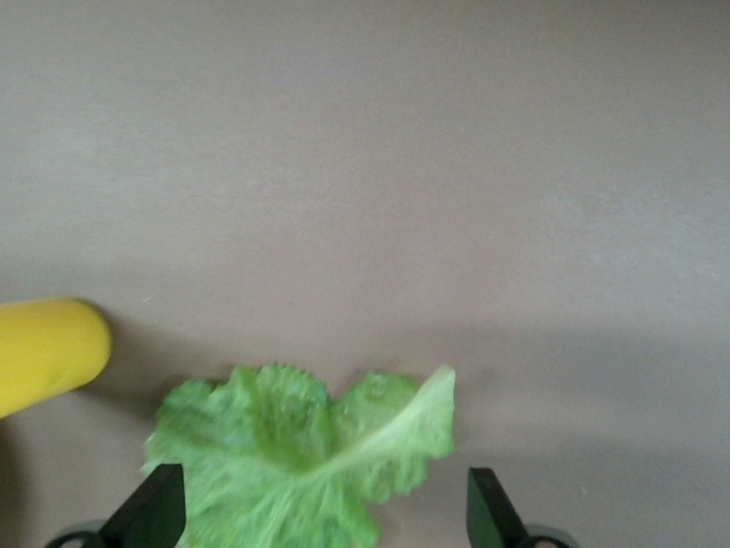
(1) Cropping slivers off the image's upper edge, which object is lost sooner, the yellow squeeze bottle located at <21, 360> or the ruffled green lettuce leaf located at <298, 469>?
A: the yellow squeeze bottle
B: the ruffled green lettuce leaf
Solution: A: the yellow squeeze bottle
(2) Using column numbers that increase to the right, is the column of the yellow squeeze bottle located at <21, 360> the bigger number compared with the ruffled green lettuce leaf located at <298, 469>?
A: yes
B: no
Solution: B: no
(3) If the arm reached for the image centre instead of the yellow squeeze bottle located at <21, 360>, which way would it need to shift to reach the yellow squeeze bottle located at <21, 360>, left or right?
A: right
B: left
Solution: B: left
